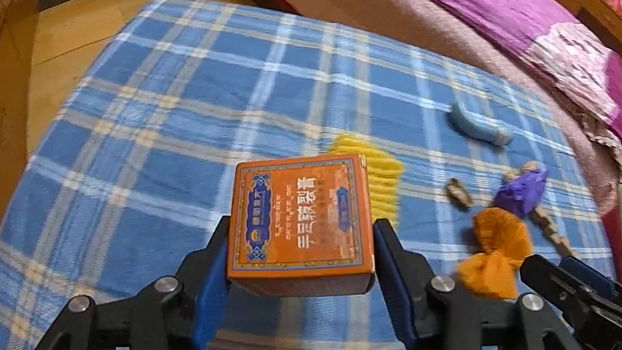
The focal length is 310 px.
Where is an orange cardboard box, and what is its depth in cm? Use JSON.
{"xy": [300, 238], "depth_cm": 9.9}
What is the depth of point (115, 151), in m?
0.184
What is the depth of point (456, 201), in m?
0.222
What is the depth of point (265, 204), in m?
0.107
